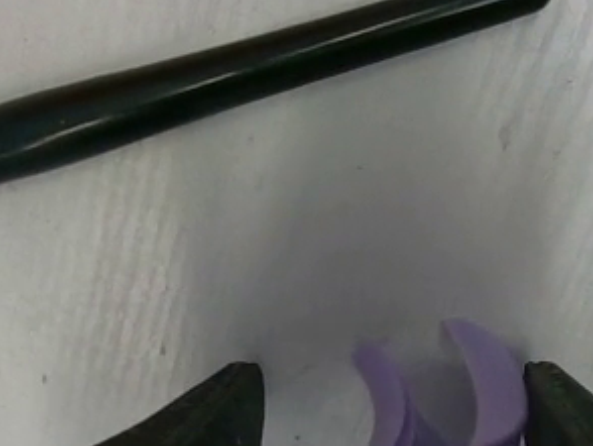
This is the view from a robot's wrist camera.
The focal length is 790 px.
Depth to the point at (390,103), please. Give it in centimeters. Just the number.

13.5

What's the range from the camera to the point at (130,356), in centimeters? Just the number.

15.1

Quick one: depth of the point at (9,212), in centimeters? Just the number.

14.4

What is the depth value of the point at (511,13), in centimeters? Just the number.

12.5

